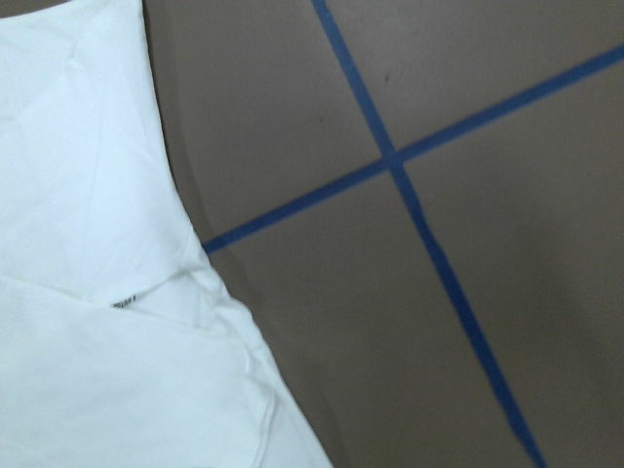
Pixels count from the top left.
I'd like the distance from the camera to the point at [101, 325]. Estimated at 35.4cm.
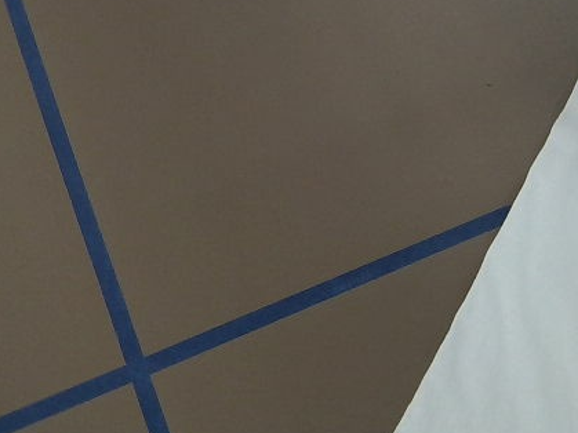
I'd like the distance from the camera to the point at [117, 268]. Estimated at 37.0cm.
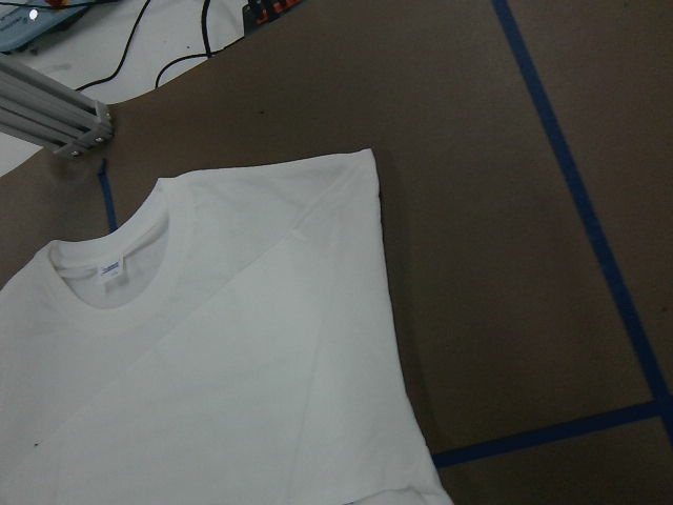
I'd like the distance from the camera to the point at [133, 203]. Estimated at 47.9cm.
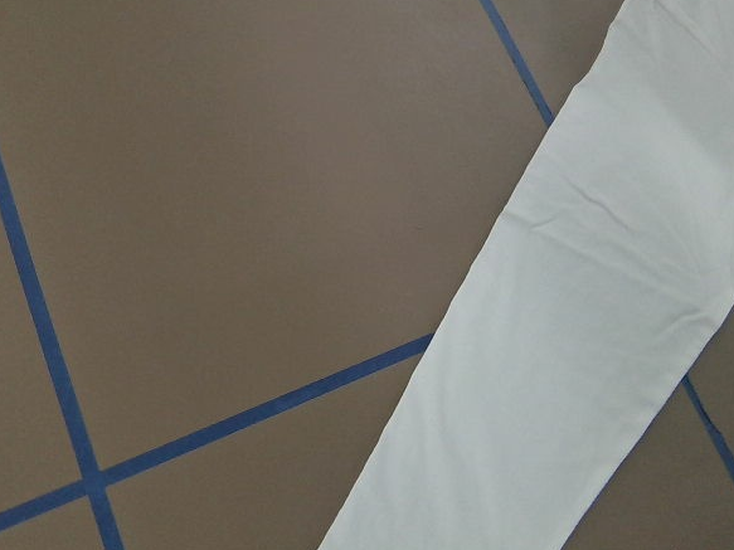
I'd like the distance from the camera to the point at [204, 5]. Estimated at 46.0cm.
